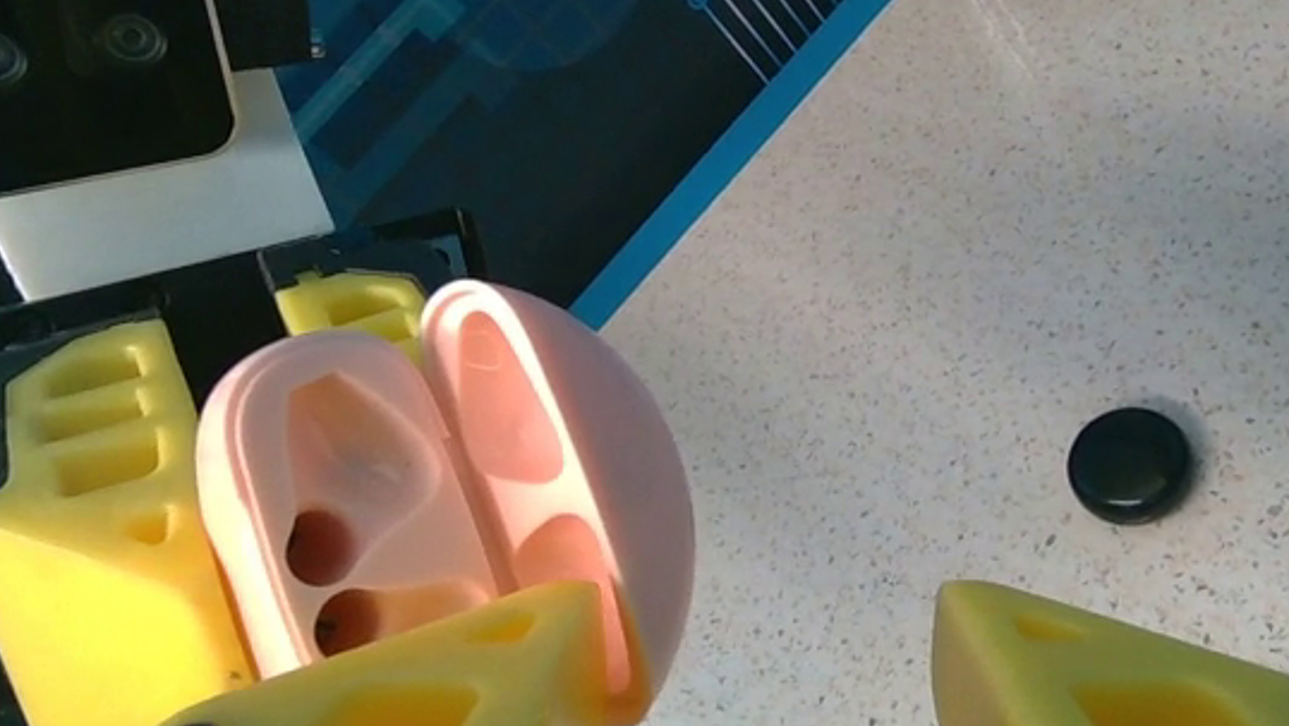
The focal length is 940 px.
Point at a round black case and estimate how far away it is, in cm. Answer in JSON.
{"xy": [1129, 463], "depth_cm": 36.9}
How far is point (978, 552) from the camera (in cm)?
40.4
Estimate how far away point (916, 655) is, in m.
0.40
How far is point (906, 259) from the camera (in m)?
0.55
